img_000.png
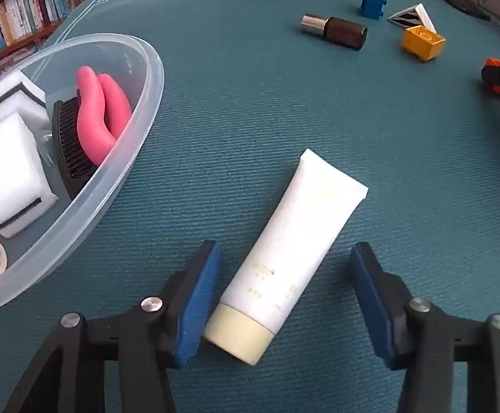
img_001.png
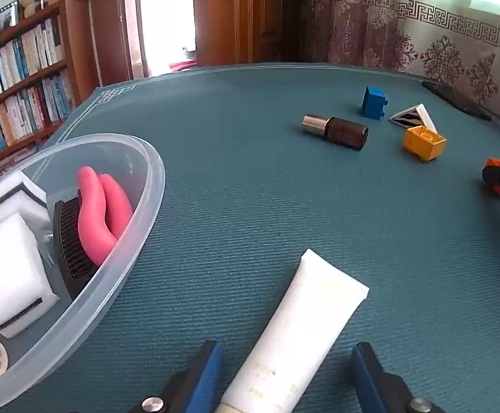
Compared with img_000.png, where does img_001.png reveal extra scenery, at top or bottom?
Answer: top
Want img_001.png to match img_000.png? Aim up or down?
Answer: down
